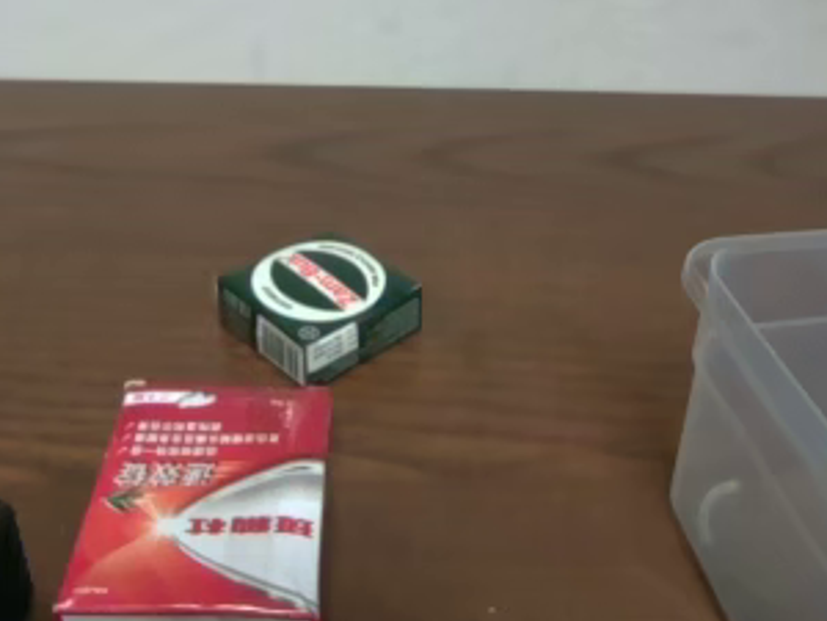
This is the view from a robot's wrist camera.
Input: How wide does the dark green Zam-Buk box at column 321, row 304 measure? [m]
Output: 0.070 m
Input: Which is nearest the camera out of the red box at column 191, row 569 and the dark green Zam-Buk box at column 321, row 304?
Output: The red box
